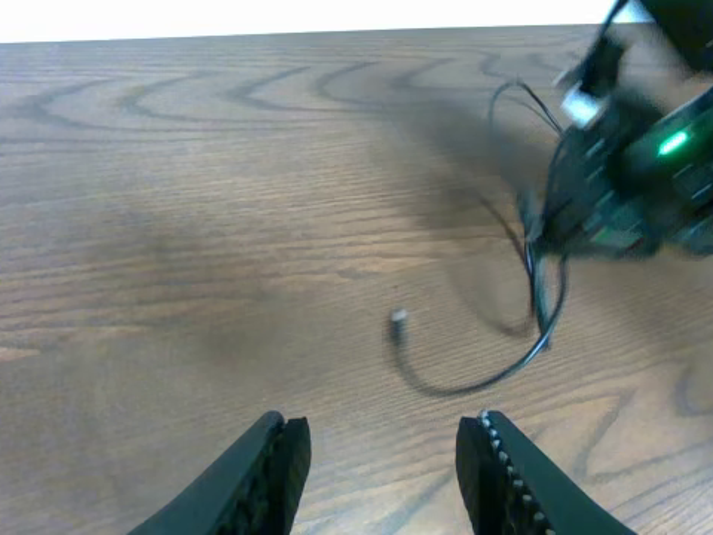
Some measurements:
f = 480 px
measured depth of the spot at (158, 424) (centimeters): 36.3
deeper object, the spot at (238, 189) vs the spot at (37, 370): spot at (238, 189)
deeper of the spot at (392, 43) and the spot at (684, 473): spot at (392, 43)
